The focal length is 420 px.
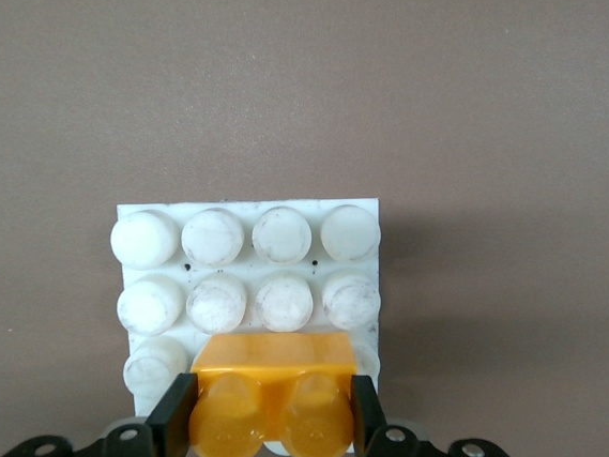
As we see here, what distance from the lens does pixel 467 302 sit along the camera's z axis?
0.701 ft

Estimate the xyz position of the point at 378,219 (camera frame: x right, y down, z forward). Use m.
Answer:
(0.036, -0.004, 0.205)

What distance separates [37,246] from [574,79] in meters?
0.27

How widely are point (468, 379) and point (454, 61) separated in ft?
0.53

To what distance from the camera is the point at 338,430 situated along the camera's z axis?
0.448 feet

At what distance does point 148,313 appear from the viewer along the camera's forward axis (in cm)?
18.2

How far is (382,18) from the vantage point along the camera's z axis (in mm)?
190

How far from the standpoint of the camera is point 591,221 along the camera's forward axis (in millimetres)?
210

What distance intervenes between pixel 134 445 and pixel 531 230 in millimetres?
198

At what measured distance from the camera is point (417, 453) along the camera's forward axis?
0.350ft

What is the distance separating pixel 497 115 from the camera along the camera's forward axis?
19.9 cm

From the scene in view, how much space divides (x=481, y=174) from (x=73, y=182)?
19.6cm

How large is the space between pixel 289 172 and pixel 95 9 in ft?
0.37

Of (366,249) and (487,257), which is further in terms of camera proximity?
(487,257)

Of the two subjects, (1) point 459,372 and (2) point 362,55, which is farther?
(1) point 459,372

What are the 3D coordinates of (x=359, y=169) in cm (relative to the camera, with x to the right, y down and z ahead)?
(2.6, -2.8, 20.1)

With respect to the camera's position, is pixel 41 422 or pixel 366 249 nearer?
pixel 366 249

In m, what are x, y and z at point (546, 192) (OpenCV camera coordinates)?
(0.120, -0.018, 0.206)

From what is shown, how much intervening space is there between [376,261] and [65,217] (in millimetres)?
151

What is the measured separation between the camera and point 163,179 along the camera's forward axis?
197 mm

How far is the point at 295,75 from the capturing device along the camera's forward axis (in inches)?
7.58
